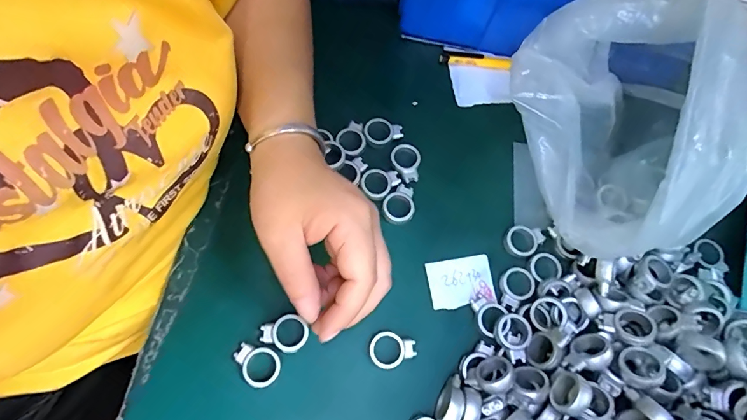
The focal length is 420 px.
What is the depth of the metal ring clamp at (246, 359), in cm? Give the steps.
Edges: (234, 359), (280, 359)
True span ≈ 3.3 cm
Apparent span = 280 - 234 = 46 px
Depth = focal length · true span / apparent span = 420 · 3.3 / 46 = 30.1 cm
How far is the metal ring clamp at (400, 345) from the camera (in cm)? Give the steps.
Edges: (368, 353), (417, 353)
True span ≈ 3.6 cm
Apparent span = 417 - 368 = 49 px
Depth = focal length · true span / apparent span = 420 · 3.6 / 49 = 30.9 cm
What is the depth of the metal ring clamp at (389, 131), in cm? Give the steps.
Edges: (363, 133), (403, 133)
True span ≈ 3.6 cm
Apparent span = 403 - 363 = 40 px
Depth = focal length · true span / apparent span = 420 · 3.6 / 40 = 37.8 cm
